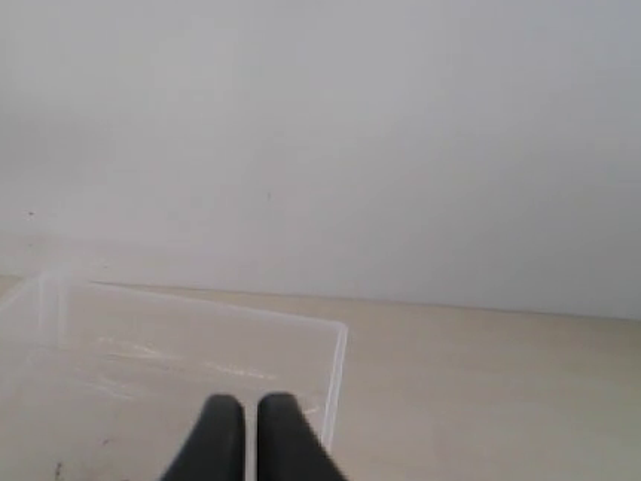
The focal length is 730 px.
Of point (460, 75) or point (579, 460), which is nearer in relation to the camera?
point (579, 460)

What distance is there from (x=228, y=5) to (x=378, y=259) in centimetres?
26.8

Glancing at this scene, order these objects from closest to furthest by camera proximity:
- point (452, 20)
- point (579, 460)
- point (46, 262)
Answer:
point (579, 460)
point (452, 20)
point (46, 262)

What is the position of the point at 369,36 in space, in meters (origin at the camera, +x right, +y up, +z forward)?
(0.040, 0.167, 0.611)

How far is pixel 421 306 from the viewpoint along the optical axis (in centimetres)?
72.3

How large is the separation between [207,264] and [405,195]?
7.83 inches

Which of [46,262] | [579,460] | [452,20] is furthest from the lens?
[46,262]

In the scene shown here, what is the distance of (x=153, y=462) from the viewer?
1.505 feet

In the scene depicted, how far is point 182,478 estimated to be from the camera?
0.087 meters

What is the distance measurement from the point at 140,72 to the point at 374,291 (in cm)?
29.8

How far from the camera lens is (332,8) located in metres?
0.602

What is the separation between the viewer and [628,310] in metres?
0.725

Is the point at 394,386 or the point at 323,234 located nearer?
the point at 394,386

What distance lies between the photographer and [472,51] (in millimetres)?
616

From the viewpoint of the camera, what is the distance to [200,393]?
0.538 meters

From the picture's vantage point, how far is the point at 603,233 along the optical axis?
0.689 metres

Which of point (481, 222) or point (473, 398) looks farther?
point (481, 222)

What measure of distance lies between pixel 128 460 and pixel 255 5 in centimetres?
36.8

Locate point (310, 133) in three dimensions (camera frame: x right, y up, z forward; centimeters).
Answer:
(-0.9, 9.4, 64.8)

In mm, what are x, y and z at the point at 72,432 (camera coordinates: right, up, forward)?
(-166, -129, 480)

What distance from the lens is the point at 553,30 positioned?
0.609 metres

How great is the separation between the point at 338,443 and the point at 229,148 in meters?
0.284

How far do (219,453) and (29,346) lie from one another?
20.10 inches
